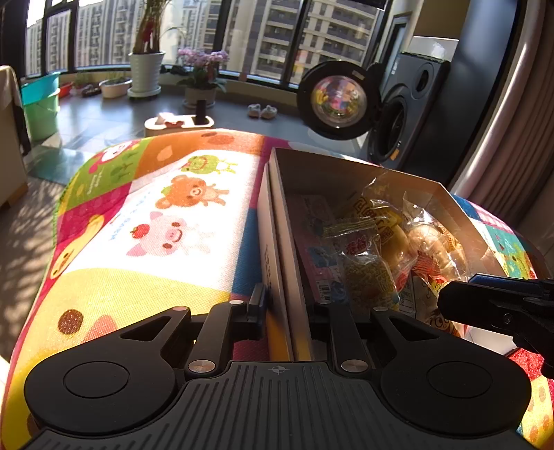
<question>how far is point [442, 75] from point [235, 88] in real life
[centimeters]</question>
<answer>around 183.4 cm</answer>
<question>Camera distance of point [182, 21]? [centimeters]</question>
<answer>around 170.2 cm</answer>
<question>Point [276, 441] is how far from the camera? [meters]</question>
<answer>around 0.037 m</answer>
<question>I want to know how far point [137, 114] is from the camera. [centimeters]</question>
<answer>around 162.8 cm</answer>
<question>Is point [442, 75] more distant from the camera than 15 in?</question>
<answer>yes</answer>
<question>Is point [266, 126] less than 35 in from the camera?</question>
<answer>no</answer>
